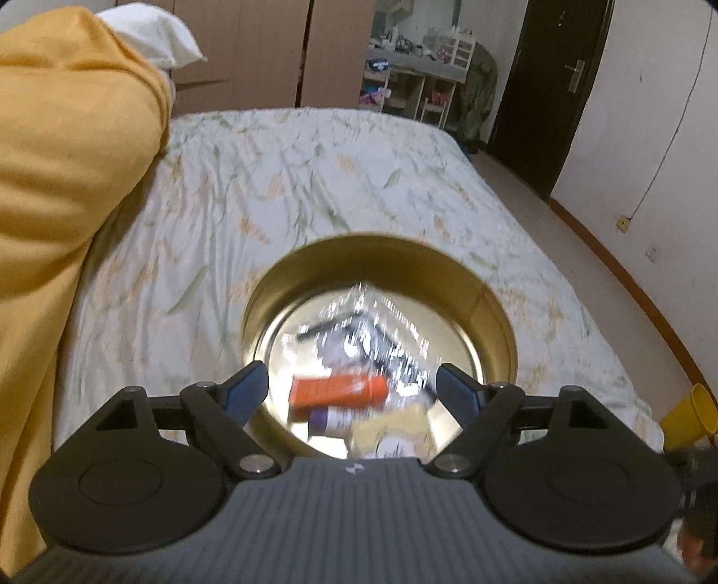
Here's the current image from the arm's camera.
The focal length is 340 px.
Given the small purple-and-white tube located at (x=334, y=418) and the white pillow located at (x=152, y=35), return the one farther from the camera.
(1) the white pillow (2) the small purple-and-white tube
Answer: (1)
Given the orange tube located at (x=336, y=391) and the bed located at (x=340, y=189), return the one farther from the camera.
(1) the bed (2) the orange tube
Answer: (1)
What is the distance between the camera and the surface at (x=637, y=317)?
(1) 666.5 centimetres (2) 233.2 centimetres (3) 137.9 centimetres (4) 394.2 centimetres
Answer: (3)
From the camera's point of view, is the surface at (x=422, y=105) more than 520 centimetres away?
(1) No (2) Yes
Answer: (1)
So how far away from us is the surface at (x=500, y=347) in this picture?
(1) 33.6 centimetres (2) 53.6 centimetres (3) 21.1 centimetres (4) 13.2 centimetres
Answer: (1)
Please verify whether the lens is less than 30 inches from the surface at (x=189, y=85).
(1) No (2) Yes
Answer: (1)
